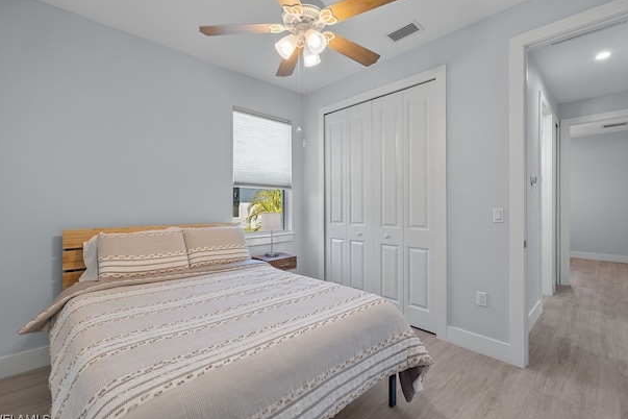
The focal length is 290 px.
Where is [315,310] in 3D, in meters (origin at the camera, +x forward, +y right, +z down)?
(1.57, 0.00, 0.54)

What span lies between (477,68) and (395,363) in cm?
240

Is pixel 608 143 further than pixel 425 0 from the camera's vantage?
Yes

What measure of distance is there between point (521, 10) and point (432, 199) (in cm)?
159

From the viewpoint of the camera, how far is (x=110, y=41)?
2.56m

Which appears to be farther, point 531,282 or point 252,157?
point 252,157

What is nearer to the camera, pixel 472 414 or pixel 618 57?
pixel 472 414

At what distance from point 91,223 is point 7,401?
1.26 metres

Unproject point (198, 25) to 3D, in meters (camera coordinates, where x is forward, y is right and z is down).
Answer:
(2.55, -1.01, -1.60)

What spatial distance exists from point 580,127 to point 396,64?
15.1 feet

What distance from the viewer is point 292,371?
1187 millimetres

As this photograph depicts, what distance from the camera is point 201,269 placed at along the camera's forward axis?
2.39 meters

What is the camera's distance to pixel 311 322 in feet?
4.68

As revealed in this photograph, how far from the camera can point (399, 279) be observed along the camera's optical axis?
306cm

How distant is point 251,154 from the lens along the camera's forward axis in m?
3.59

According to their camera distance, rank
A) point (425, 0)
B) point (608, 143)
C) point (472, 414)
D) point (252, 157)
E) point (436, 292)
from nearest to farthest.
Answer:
point (472, 414) < point (425, 0) < point (436, 292) < point (252, 157) < point (608, 143)

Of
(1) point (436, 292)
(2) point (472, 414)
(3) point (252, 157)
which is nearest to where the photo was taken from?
(2) point (472, 414)

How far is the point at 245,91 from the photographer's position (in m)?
3.48

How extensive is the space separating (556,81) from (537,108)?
897mm

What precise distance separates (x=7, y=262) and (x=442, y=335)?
11.6 ft

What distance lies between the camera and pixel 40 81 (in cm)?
224

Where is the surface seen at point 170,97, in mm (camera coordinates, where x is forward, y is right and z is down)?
(2904, -1432, -1113)

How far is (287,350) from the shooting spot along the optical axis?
4.01 ft
